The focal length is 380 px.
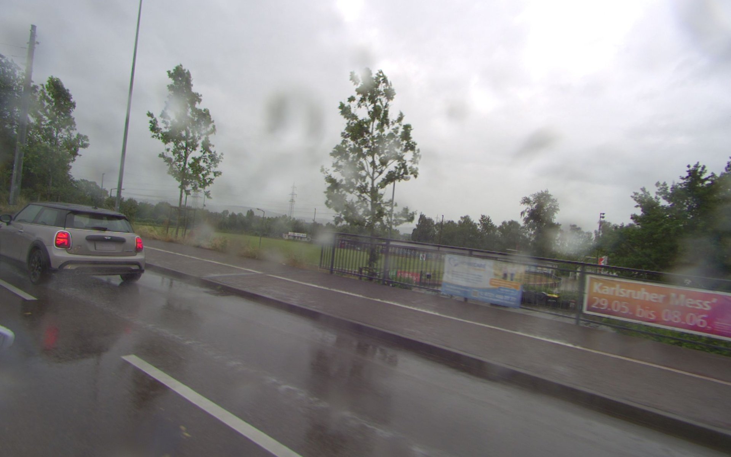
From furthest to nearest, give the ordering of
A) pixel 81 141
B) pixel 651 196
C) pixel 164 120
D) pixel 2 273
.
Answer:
pixel 651 196
pixel 81 141
pixel 164 120
pixel 2 273

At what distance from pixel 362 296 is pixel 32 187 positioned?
41275 mm

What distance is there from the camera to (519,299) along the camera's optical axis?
8.65 metres

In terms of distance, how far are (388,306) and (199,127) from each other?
48.6 feet

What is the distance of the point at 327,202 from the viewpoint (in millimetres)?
13187

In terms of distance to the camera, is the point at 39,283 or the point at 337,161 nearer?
the point at 39,283

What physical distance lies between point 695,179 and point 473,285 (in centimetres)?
2666

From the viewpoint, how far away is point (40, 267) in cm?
645

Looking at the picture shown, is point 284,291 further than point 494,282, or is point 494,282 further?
point 494,282

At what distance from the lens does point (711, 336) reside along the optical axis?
671cm

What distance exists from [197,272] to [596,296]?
9.37 meters

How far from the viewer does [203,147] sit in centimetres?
2002

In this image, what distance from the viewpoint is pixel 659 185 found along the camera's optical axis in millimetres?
29236

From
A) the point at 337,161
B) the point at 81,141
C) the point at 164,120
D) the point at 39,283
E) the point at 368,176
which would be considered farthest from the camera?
the point at 81,141

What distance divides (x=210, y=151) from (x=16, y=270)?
13.7 meters

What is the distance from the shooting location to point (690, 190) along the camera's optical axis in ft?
88.4

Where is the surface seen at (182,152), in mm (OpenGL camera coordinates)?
(-9218, 4124, -18705)

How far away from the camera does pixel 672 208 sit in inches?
1039

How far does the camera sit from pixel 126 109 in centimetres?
1920

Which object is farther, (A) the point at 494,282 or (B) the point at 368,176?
(B) the point at 368,176

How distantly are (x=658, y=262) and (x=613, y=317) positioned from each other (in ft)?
87.6

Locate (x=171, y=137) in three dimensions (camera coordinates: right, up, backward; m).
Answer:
(-8.90, 4.43, -17.10)

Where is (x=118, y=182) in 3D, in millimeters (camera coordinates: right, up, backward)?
(-12653, 2740, -19119)
